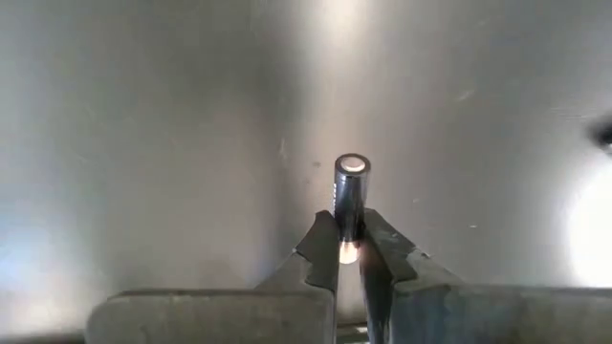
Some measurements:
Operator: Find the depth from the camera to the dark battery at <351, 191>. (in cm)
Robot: 9.0
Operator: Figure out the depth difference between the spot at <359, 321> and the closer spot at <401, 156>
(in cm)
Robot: 4.7
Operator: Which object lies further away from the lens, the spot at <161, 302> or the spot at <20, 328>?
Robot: spot at <20, 328>
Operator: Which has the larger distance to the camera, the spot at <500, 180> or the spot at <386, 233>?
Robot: spot at <500, 180>
